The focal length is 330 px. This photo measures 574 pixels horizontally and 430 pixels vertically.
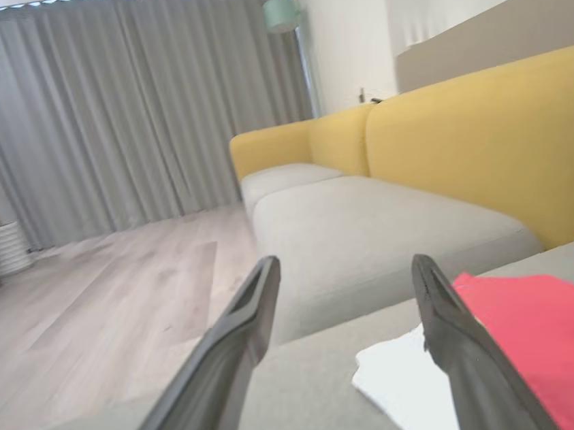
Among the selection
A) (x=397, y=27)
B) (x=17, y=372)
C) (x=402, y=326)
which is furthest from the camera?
(x=397, y=27)

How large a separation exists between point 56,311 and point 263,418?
1854mm

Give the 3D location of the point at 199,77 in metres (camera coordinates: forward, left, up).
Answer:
(3.367, 0.794, 1.286)

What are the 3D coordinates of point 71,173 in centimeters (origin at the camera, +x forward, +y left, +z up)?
(334.4, 192.5, 36.3)

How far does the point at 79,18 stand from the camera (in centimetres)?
314.5

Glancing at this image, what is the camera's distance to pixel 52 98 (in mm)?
3226

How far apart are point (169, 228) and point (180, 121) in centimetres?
107.3

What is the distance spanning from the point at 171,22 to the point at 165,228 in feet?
6.087

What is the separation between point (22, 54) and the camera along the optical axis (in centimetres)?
313.1

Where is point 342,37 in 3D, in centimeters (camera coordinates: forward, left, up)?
(232.2, -38.7, 122.2)

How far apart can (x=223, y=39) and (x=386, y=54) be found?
2.056m

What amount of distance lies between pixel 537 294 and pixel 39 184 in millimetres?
3900

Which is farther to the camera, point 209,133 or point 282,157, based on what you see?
point 209,133

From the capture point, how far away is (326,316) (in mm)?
569

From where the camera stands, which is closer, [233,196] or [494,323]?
[494,323]

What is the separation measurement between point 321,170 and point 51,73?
8.745 ft

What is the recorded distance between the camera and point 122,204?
3.451 m

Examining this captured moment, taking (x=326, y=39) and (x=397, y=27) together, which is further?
(x=326, y=39)

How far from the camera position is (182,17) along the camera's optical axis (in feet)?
10.676

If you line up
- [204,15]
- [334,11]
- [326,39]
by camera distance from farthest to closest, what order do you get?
[204,15] > [326,39] > [334,11]

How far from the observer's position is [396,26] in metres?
1.683

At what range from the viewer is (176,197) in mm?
3518

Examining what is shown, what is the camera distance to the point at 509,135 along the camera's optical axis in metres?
0.711
